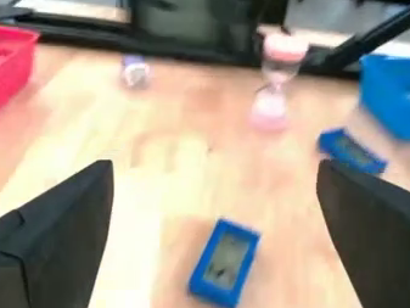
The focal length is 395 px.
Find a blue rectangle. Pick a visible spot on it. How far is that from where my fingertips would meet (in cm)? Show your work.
Where the fingertips would meet: pixel (214, 172), depth ≈ 11.0 cm
Blue rectangle: pixel (223, 261), depth ≈ 28.1 cm
Forward = object depth - fingertip depth = 28.1 - 11.0 = 17.1 cm
Right of the fingertips ≈ 2.3 cm
Down from the fingertips ≈ 9.3 cm
Total distance = √(forward² + right² + down²) = √(17.1² + 2.3² + 9.3²) = 19.6 cm
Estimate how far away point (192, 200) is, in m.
0.342
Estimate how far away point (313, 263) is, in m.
0.297
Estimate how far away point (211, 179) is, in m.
0.366
